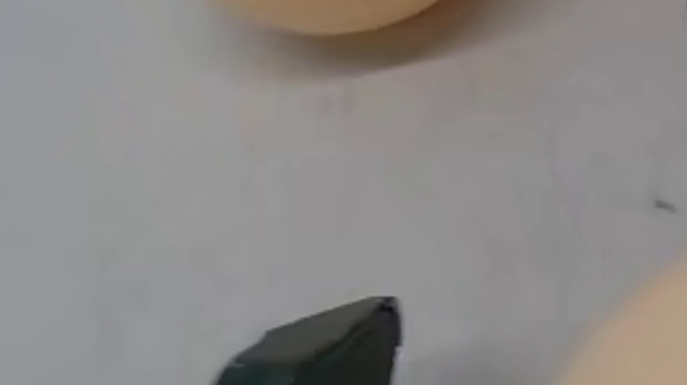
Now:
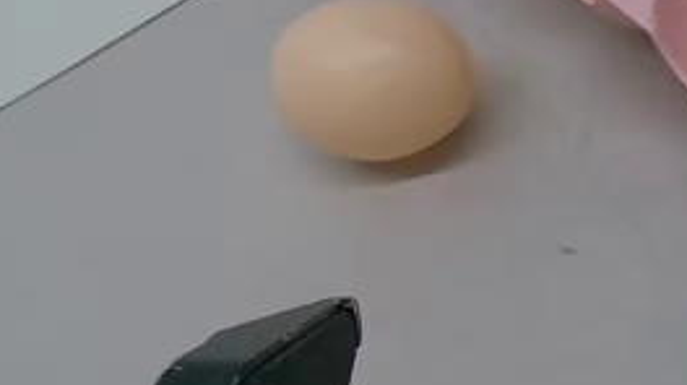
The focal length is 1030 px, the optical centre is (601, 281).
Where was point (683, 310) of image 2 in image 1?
out of view
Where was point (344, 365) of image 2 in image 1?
on the gripper
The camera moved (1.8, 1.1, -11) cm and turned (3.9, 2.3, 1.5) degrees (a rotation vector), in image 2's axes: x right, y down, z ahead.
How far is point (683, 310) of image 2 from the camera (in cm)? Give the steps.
Same point in image 1: out of view, so can't triangulate
Depth by eye ~ 20.4 cm
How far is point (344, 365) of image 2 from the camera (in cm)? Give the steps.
Same point in image 1: it moves with the camera, so can't triangulate
Depth by eye ~ 9.6 cm
